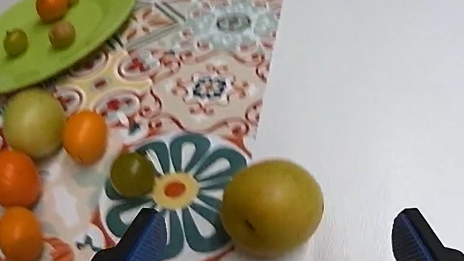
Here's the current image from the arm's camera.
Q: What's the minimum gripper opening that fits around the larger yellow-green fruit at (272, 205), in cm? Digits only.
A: 4.9
